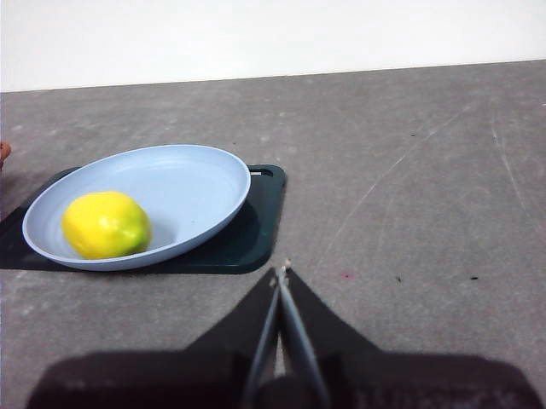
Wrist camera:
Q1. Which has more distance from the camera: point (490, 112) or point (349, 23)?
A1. point (349, 23)

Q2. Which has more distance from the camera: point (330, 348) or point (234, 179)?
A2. point (234, 179)

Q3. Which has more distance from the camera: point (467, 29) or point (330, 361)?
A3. point (467, 29)

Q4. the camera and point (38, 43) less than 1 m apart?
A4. yes

